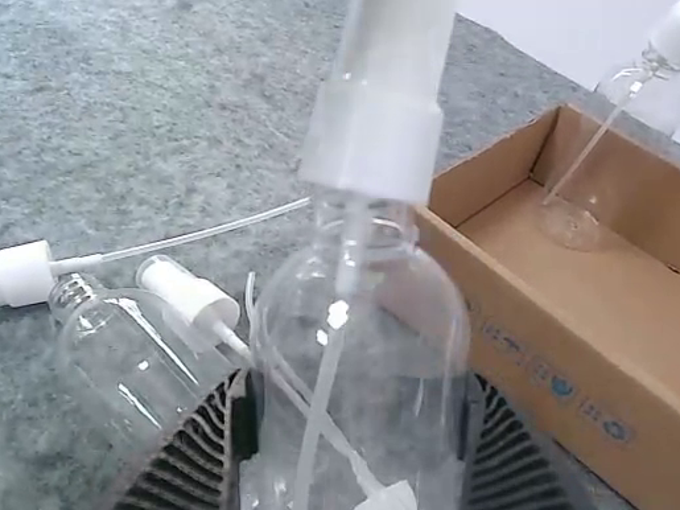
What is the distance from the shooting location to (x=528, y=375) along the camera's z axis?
22.4 centimetres

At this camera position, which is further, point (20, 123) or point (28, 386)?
point (20, 123)

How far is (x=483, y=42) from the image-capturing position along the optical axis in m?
0.49

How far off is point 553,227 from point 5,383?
0.25m

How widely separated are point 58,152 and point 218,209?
81 millimetres

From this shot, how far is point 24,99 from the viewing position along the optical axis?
32.2 centimetres

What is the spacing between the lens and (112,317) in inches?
9.08

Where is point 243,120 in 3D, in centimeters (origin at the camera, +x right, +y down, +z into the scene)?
(-5.4, -7.5, 33.8)

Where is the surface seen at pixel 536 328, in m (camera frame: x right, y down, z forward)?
(0.071, 0.026, 0.209)

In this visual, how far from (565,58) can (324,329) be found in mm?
429

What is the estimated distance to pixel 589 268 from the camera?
0.30 m

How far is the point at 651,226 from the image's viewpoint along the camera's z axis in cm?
31.0

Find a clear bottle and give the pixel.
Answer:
[361, 328]

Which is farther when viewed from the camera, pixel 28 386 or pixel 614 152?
pixel 614 152

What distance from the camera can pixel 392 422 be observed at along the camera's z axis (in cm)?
11.6

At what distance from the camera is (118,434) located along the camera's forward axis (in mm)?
202

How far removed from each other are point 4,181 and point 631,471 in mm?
282

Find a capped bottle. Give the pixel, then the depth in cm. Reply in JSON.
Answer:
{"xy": [631, 91], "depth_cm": 25.8}

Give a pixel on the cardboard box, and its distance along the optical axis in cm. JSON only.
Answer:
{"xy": [578, 342], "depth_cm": 19.8}
